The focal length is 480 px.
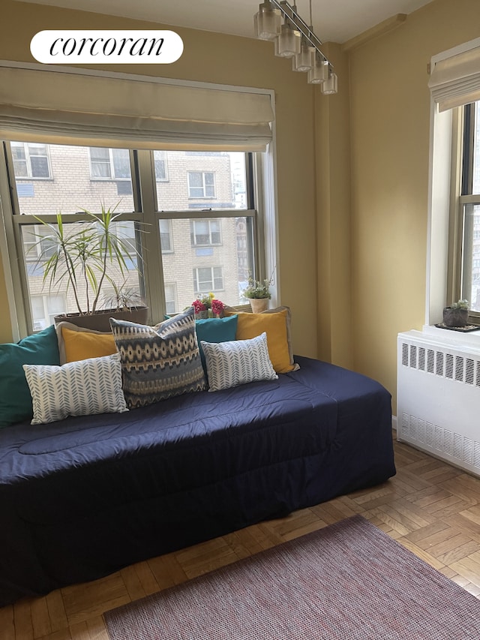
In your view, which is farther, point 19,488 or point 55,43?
point 55,43

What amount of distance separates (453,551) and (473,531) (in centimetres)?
21

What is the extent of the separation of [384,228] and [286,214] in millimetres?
691

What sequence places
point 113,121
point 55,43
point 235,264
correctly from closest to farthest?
point 55,43 → point 113,121 → point 235,264

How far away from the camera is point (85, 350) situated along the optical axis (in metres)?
2.65

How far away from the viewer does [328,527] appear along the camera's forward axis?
233 centimetres

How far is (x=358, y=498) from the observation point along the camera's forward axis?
257 cm

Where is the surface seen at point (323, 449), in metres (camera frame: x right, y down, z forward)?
(0.44, 0.67, 2.52)

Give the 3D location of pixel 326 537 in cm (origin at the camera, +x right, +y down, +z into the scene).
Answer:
(40, 101, 225)

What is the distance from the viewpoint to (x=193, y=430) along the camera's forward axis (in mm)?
2268

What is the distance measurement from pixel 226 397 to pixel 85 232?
134 centimetres

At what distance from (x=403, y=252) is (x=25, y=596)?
2.78 metres

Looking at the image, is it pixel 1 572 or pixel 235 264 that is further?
pixel 235 264

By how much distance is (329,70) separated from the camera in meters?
1.96

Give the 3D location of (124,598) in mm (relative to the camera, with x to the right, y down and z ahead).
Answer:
(-468, 1124, 1949)

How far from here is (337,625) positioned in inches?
68.9

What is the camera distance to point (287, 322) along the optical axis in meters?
3.17

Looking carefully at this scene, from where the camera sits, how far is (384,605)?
1.82m

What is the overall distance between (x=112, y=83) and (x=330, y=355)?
7.67ft

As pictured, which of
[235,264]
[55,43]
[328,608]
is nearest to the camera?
[328,608]

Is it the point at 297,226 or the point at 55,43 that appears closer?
the point at 55,43

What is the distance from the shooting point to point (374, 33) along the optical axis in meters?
3.05

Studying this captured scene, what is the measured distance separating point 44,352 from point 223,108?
74.9 inches
